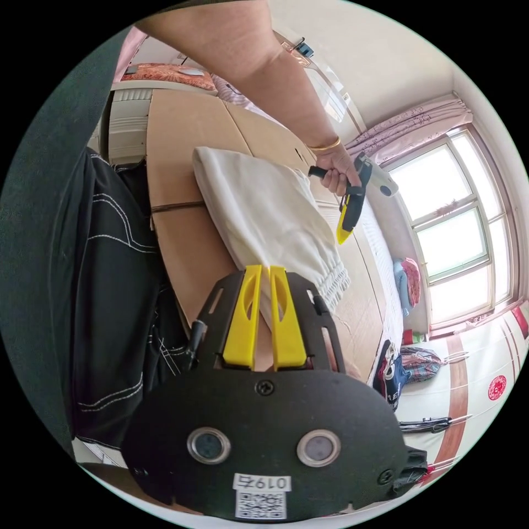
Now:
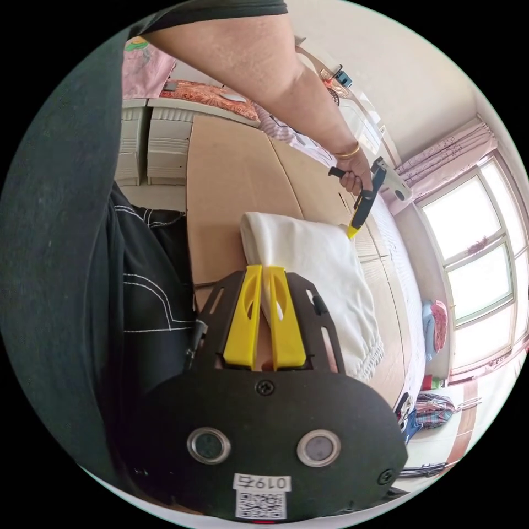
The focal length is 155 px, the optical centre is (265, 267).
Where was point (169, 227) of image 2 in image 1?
[132, 171]
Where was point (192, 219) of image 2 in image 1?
[151, 161]
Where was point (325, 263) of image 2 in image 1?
[274, 187]
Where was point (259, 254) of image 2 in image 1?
[208, 175]
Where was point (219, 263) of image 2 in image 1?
[174, 191]
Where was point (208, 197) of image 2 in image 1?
[165, 146]
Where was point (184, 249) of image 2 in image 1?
[145, 186]
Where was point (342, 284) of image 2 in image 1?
[293, 208]
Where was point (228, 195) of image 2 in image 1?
[184, 144]
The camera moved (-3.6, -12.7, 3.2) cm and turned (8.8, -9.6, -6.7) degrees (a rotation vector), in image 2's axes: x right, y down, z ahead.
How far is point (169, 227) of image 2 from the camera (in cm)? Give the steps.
In image 1: (132, 171)
Lens distortion: too large to triangulate
Depth ≈ 28.0 cm
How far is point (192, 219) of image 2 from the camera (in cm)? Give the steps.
In image 1: (151, 161)
Lens distortion: too large to triangulate
Depth ≈ 29.2 cm
